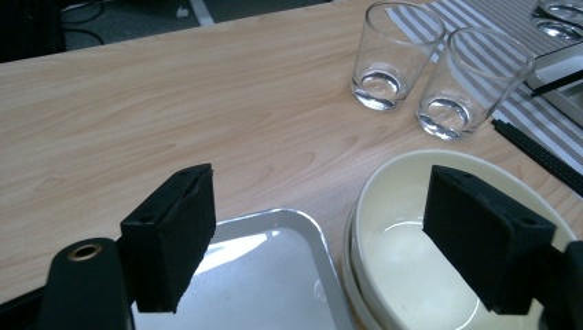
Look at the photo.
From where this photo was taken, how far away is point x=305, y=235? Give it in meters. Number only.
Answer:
0.23
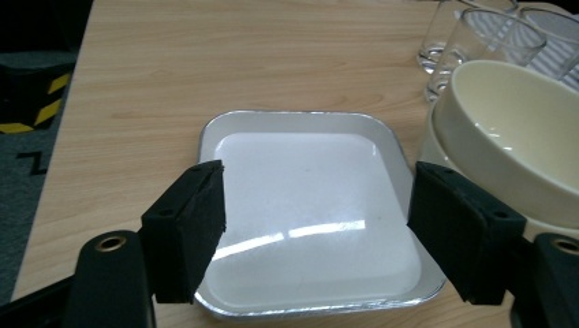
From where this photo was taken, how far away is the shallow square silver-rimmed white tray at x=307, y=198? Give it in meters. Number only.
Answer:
0.21
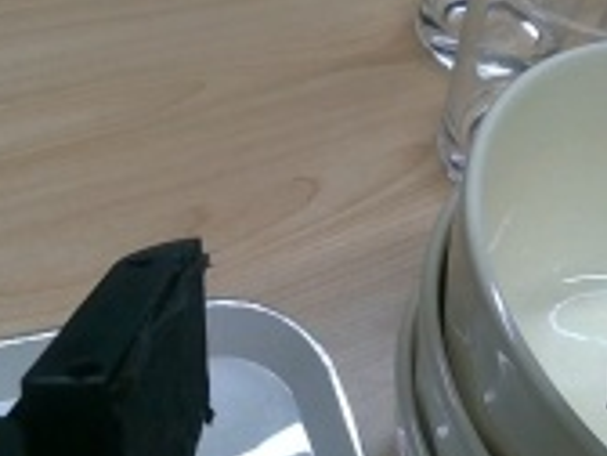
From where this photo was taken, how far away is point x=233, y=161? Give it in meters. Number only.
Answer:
0.29
